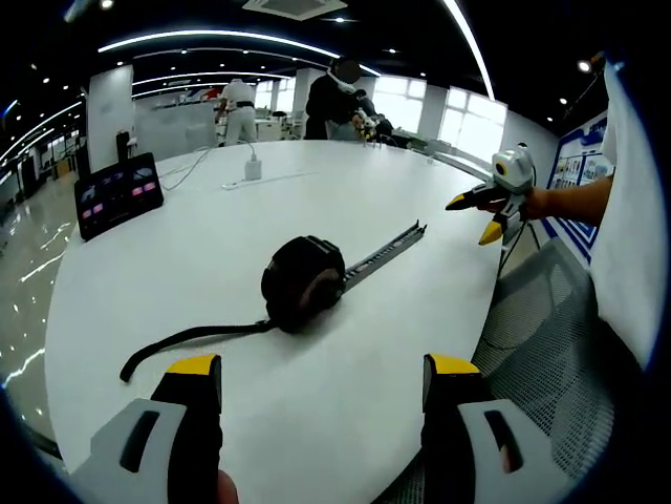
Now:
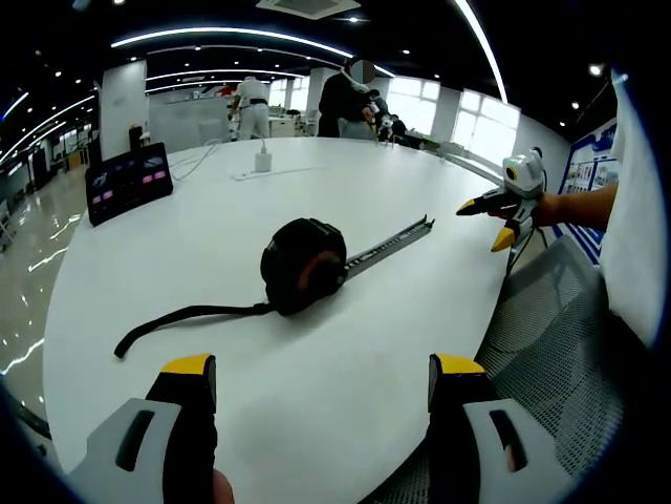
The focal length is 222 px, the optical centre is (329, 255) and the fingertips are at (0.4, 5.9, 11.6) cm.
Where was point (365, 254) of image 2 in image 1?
[360, 265]
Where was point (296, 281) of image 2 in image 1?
[297, 300]
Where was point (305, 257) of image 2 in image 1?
[306, 277]
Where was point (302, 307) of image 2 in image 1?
[303, 323]
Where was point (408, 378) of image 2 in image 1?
[406, 384]
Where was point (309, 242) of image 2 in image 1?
[310, 261]
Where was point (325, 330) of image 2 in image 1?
[326, 343]
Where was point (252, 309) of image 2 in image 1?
[254, 326]
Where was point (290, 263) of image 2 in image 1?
[291, 282]
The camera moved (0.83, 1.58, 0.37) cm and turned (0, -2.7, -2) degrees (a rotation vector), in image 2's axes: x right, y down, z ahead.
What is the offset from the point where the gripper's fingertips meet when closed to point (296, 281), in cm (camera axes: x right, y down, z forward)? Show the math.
Same point in image 1: (297, 300)
Lens distortion: small
Corrected for the turn = (297, 300) rotated by (0, 2.7, 2) degrees = (306, 299)
Parallax in y = 299 - 281 = 18 px
Pixels from centre = 299 - 255 = 44 px
Depth = (focal length * move down - pixels from centre * move ahead) / parallax = (222 * 1.58 - 44 * 0.37) / 18 = (350.76 - 16.28) / 18 = 334.48 / 18 = 18.6 cm
Right of the camera = (x - centre x) * depth / focal length = (296 - 329) * 18.6 / 222 = -2.8 cm
Down from the camera = (y - centre y) * depth / focal length = (281 - 255) * 18.6 / 222 = 2.2 cm
From the fingertips = (right, down, depth) - fingertips = (-2.8, 2.2, 18.6) - (0.4, 5.9, 11.6) = (-3.2, -3.7, 7.0) cm
Would the fingertips close on that exact spot? no
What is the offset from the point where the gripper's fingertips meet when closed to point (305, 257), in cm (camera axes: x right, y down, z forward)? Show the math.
Same point in image 1: (306, 277)
Lens distortion: small
Corrected for the turn = (306, 277) rotated by (0, 2.7, 2) degrees = (316, 276)
Parallax in y = 276 - 257 = 19 px
Pixels from centre = 276 - 255 = 21 px
Depth = (focal length * move down - pixels from centre * move ahead) / parallax = (222 * 1.58 - 21 * 0.37) / 19 = (350.76 - 7.77) / 19 = 342.99 / 19 = 18.1 cm
Right of the camera = (x - centre x) * depth / focal length = (305 - 329) * 18.1 / 222 = -2.0 cm
Down from the camera = (y - centre y) * depth / focal length = (257 - 255) * 18.1 / 222 = 0.2 cm
From the fingertips = (right, down, depth) - fingertips = (-2.0, 0.2, 18.1) - (0.4, 5.9, 11.6) = (-2.4, -5.7, 6.5) cm
Would the fingertips close on that exact spot? no
